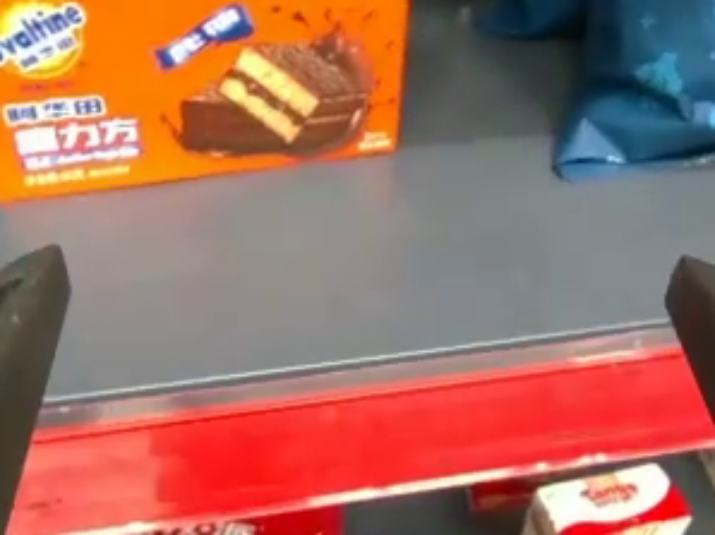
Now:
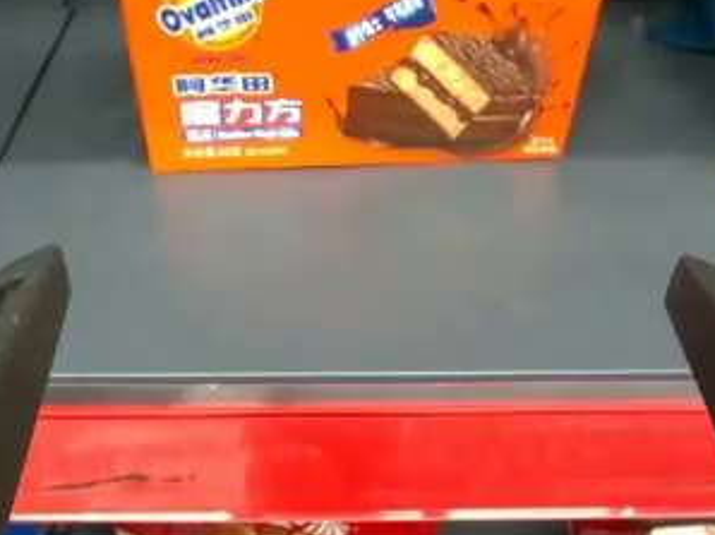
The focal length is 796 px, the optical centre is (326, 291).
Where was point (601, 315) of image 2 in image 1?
[436, 296]
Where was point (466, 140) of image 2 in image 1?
[302, 142]
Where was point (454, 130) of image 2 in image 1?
[289, 134]
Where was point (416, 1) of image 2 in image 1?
[232, 15]
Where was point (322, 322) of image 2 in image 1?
[173, 333]
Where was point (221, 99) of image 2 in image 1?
[56, 125]
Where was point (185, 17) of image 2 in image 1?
[6, 48]
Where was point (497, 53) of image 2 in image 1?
[319, 58]
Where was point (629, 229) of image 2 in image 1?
[460, 212]
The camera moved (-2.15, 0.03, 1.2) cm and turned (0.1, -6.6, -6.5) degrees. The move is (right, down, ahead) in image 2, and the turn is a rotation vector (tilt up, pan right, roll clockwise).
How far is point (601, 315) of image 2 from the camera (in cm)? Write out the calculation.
In image 1: (436, 296)
Lens distortion: small
Without the rotation = (436, 296) rotated by (-0.1, 6.6, 6.5) degrees = (530, 316)
Disparity in x = 530 - 601 = -71 px
Pixels from centre = 530 - 326 = 204 px
Depth = (focal length * move right - pixels from centre * move ahead) / disparity = (796 * (-2.15) - 204 * 1.2) / (-71) = (-1711.4 - 244.8) / (-71) = -1956.2 / (-71) = 27.6 cm
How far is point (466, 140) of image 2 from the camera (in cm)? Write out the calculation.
In image 1: (302, 142)
Lens distortion: small
Without the rotation = (302, 142) rotated by (-0.1, 6.6, 6.5) degrees = (411, 146)
Disparity in x = 411 - 466 = -55 px
Pixels from centre = 411 - 326 = 85 px
Depth = (focal length * move right - pixels from centre * move ahead) / disparity = (796 * (-2.15) - 85 * 1.2) / (-55) = (-1711.4 - 102) / (-55) = -1813.4 / (-55) = 33.0 cm
